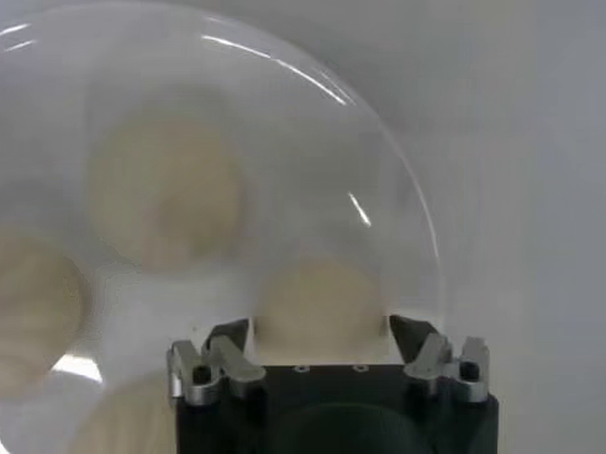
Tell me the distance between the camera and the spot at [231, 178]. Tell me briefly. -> Approximately 9.0 in.
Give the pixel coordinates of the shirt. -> I can't spot any shirt.
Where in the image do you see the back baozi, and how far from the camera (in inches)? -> [319, 302], 9.5 in
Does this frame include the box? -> No.
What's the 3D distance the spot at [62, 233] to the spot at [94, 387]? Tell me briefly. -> It's about 3.3 in.
